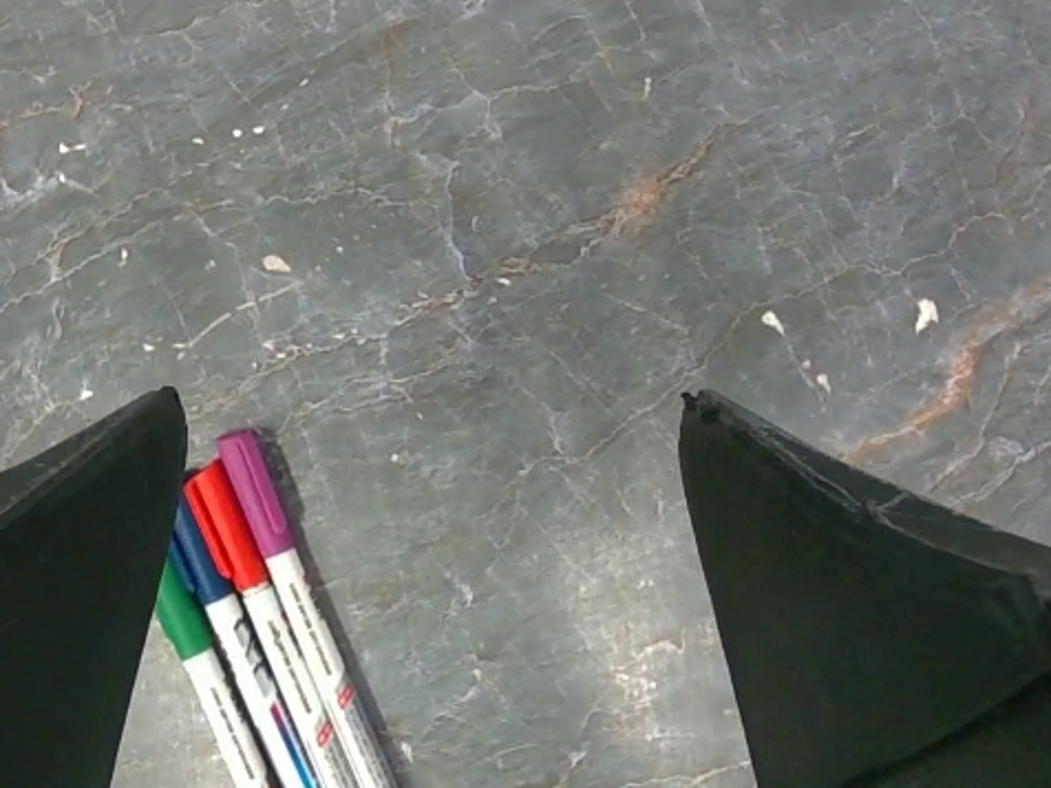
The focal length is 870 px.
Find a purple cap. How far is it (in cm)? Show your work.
Pixel: (241, 451)
Endpoints: (233, 433), (279, 550)
Size in pixels = √((279 − 233)² + (550 − 433)²) = 126 px
Physical size ≈ 3.9 cm
Depth = focal length × physical size / size in pixels = 870 × 3.9 / 126 = 26.9 cm
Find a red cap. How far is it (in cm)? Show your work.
Pixel: (210, 497)
Endpoints: (200, 472), (249, 588)
Size in pixels = √((249 − 200)² + (588 − 472)²) = 126 px
Physical size ≈ 3.9 cm
Depth = focal length × physical size / size in pixels = 870 × 3.9 / 126 = 26.9 cm
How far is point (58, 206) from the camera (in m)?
0.29
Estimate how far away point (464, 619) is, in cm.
27.3
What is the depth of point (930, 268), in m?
0.27
